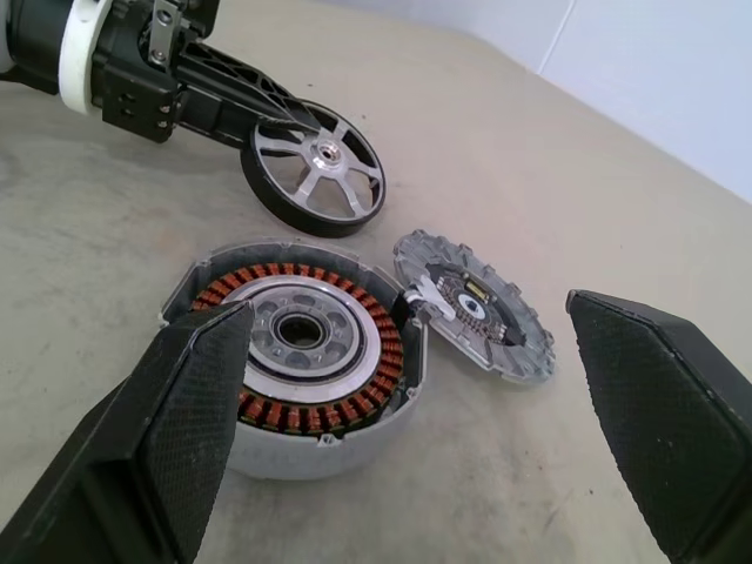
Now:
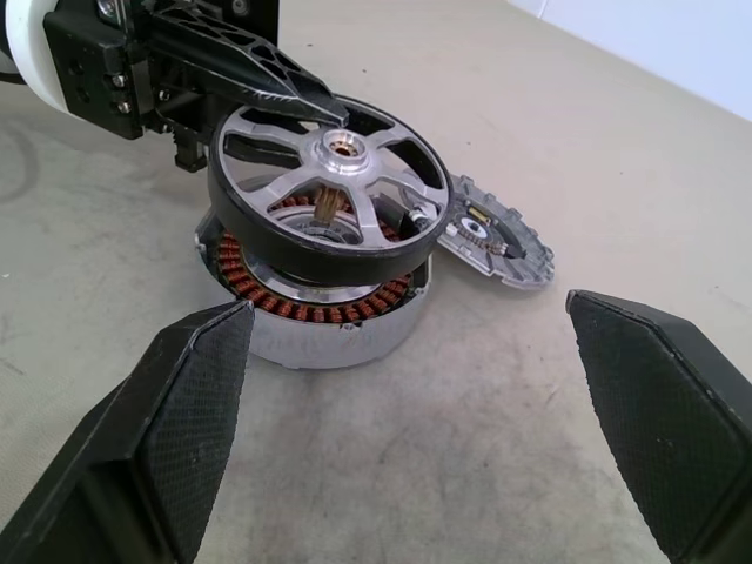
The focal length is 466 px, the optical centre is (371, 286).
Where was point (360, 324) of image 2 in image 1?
[341, 437]
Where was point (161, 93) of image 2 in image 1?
moved
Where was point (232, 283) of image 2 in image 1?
hidden
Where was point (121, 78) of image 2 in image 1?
moved
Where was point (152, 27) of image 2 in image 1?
moved
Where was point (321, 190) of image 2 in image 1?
moved
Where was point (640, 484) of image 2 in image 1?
on the gripper
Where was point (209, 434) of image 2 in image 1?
on the gripper
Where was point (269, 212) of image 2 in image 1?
moved
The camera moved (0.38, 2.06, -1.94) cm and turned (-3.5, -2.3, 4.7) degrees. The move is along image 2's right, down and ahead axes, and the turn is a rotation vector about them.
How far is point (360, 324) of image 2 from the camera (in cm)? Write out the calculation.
Match in image 1: (341, 437)
Lens distortion: small
With the camera's turn undone = (341, 437) rotated by (3.5, 2.3, -4.7) degrees = (371, 407)
Parallax in y = 407 - 324 = 83 px
Pixels from centre = 407 - 286 = 121 px
Depth = (focal length · move down - pixels from centre · move ahead) / parallax = (466 · 2.06 - 121 · (-1.94)) / 83 = (959.96 - (-234.74)) / 83 = 1194.7 / 83 = 14.4 cm
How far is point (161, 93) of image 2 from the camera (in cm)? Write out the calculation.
Match in image 1: it moved, so can't triangulate
Depth by eye ≈ 15.2 cm
